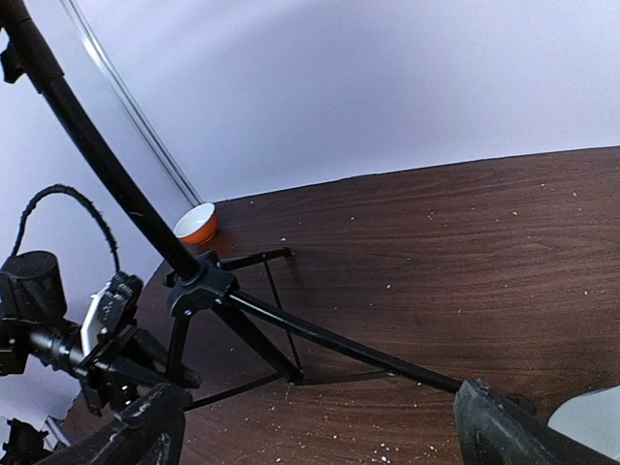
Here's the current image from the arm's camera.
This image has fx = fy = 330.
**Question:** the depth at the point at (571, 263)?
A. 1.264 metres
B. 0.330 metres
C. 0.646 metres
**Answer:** B.

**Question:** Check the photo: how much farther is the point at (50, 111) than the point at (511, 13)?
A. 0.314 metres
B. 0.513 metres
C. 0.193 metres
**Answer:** C.

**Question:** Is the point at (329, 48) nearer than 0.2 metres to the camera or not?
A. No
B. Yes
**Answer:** A.

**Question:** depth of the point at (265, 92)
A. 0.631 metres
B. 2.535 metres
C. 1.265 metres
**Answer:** A.

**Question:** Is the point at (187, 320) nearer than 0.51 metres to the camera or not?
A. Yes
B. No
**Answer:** A.

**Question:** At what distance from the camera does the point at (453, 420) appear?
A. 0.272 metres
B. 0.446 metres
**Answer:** A.

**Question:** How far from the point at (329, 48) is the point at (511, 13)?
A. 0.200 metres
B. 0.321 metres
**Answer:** B.

